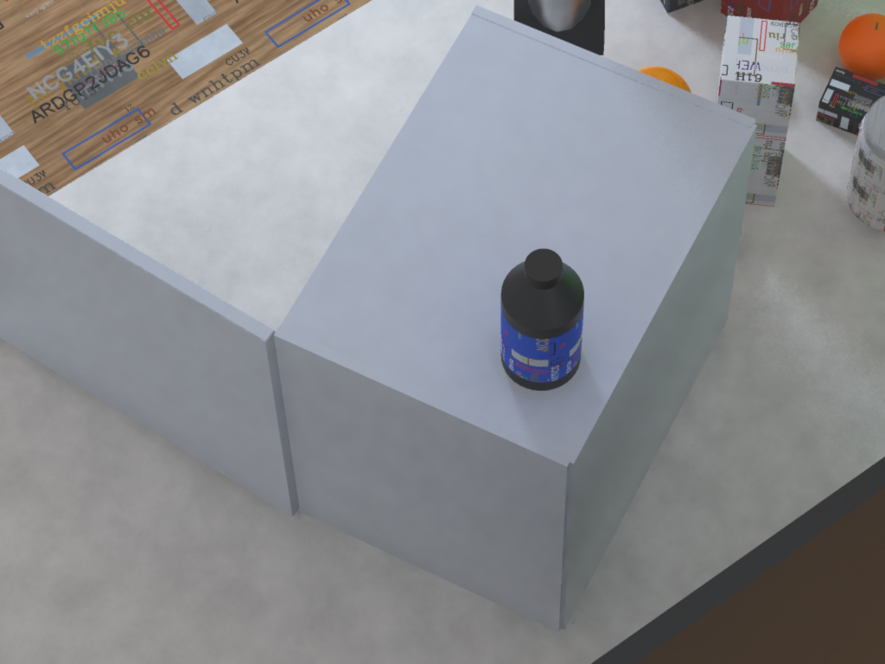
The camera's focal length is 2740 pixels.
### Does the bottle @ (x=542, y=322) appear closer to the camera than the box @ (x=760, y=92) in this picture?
yes

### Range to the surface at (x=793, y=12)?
2.82 m

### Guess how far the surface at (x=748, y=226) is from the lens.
2.74 m

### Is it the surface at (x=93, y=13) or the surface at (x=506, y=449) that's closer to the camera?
the surface at (x=506, y=449)

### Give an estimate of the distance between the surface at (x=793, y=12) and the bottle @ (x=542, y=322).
0.78 m

